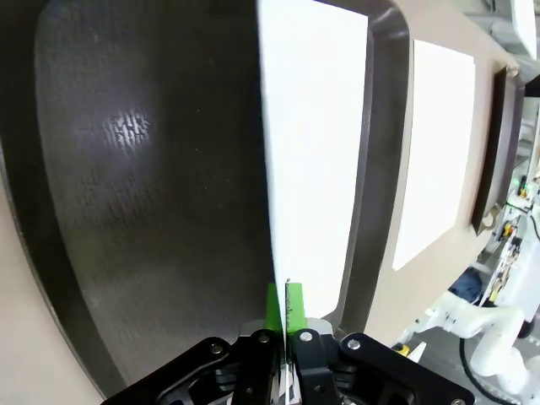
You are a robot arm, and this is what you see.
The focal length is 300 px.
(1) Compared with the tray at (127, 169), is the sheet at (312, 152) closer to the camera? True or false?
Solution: False.
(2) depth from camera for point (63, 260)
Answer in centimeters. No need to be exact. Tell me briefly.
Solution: From the viewpoint of this photo, point (63, 260) is 14 centimeters away.
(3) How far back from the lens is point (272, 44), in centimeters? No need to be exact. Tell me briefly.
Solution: In camera coordinates, point (272, 44) has a depth of 18 centimeters.
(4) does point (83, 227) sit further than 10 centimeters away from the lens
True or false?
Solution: True.
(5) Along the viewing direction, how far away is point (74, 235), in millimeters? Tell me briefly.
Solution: The estimated depth of point (74, 235) from the camera is 147 millimeters.
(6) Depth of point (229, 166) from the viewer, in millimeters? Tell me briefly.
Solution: From the lens, point (229, 166) is about 193 millimeters away.
